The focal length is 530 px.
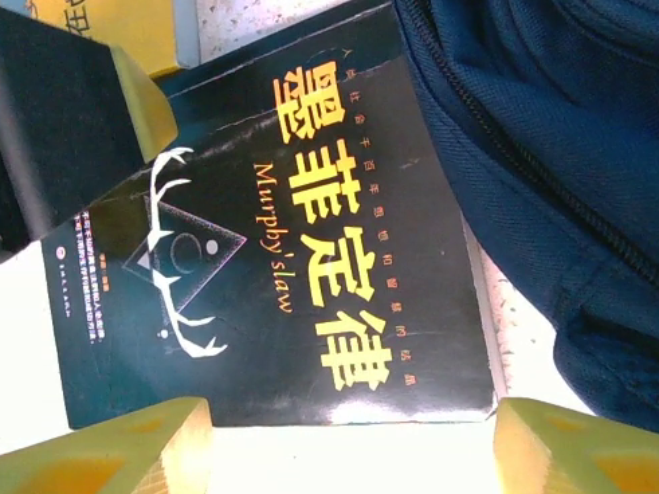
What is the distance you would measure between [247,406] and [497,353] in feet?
0.33

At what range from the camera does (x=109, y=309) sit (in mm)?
245

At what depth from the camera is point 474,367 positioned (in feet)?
0.56

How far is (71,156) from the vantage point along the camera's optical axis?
0.457 feet

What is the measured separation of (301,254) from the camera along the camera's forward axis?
0.640 ft

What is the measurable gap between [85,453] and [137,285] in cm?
17.1

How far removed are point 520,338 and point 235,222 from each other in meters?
0.11

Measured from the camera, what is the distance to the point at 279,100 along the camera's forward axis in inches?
7.71

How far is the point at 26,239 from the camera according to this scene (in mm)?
136

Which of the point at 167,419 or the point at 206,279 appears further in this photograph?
the point at 206,279

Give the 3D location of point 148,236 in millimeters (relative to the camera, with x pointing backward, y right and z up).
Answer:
(-231, -79, 5)

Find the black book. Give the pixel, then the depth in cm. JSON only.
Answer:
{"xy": [317, 265], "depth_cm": 19.2}

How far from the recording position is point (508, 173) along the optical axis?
136mm

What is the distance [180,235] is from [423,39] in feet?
0.42

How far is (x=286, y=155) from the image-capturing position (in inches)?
7.68

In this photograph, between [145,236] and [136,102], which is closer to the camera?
[136,102]

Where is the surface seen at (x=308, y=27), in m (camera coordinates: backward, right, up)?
(-0.191, -0.008, 0.081)

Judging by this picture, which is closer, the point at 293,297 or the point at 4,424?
the point at 293,297
